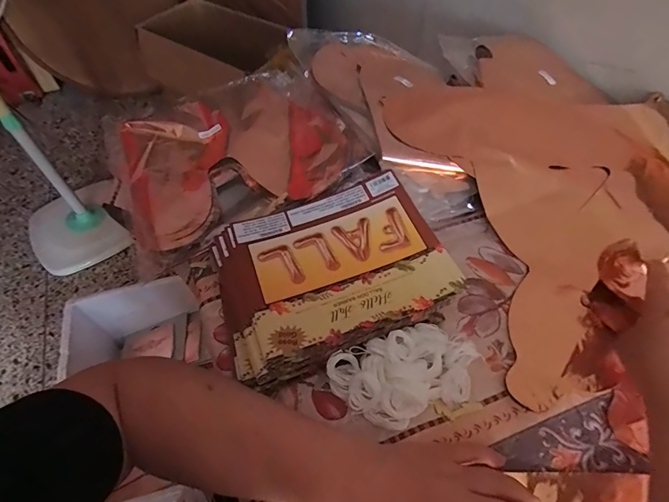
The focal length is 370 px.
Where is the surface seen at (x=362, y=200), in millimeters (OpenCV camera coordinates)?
(32, -57, 417)

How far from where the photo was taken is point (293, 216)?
16.22 inches

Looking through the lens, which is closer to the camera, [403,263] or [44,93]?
[403,263]

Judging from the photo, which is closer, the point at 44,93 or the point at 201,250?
the point at 201,250

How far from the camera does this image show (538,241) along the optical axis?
422 millimetres

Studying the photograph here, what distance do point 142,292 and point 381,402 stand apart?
0.753m

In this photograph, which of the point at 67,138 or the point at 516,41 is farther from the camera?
the point at 67,138

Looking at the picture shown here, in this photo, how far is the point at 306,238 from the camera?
1.296 ft

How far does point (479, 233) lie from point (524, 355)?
149mm

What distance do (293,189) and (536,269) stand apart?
292mm

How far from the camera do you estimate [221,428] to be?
0.277m

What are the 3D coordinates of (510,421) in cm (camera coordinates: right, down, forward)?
(15.4, 14.9, 32.5)

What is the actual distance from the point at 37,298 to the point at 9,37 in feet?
3.137

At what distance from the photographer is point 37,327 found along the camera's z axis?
1.064m

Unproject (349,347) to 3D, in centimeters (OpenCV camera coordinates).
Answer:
(1.3, 8.6, 33.4)

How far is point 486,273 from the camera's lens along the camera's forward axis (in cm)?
41.2

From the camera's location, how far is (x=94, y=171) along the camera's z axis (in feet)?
4.739

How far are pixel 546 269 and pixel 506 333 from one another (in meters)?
0.096

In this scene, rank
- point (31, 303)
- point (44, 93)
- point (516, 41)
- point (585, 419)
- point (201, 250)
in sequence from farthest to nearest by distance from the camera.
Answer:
point (44, 93), point (31, 303), point (516, 41), point (201, 250), point (585, 419)

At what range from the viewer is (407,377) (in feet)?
1.053

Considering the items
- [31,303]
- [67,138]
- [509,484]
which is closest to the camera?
[509,484]

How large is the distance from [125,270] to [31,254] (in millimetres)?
294

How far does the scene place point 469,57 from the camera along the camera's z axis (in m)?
0.547
